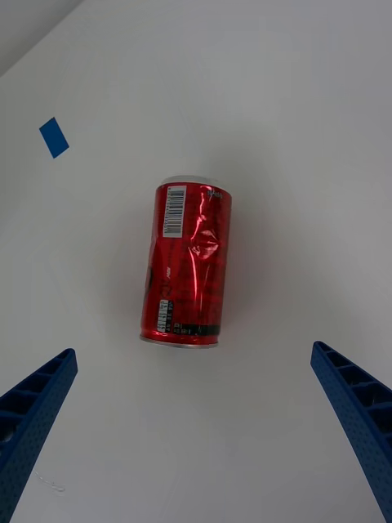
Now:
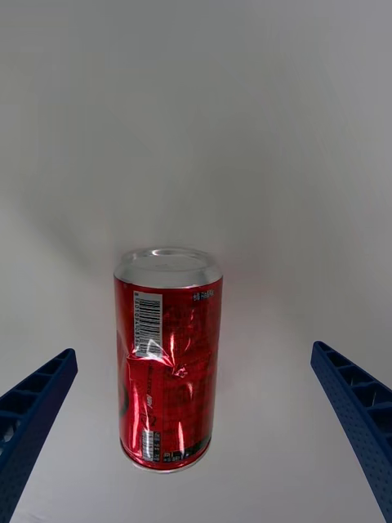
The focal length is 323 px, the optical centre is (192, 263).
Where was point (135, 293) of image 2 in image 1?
[169, 188]
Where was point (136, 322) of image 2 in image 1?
[167, 209]
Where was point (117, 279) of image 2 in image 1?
[158, 189]
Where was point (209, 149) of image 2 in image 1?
[228, 136]
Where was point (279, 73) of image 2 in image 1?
[273, 90]
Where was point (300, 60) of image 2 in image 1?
[286, 83]
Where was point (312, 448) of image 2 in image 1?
[317, 389]
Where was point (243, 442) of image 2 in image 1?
[251, 382]
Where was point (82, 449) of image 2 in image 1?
[102, 391]
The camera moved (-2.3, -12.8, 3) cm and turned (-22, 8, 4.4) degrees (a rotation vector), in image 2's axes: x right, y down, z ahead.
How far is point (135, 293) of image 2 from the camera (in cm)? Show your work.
Same point in image 1: (169, 188)
Lens distortion: small
With the camera's turn undone = (169, 188) rotated by (22, -8, -4.4) degrees = (101, 37)
Parallax in y = 37 - 293 = -256 px
Pixels from centre = 37 - 263 = -226 px
Depth = (focal length * move down - pixels from centre * move ahead) / parallax = (323 * (-12.8) - (-226) * 3) / (-256) = (-4134.4 - (-678)) / (-256) = -3456.4 / (-256) = 13.5 cm
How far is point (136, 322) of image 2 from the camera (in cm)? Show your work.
Same point in image 1: (167, 209)
Lens distortion: small
With the camera's turn undone = (167, 209) rotated by (22, -8, -4.4) degrees = (102, 66)
Parallax in y = 66 - 322 = -256 px
Pixels from centre = 66 - 263 = -197 px
Depth = (focal length * move down - pixels from centre * move ahead) / parallax = (323 * (-12.8) - (-197) * 3) / (-256) = (-4134.4 - (-591)) / (-256) = -3543.4 / (-256) = 13.8 cm
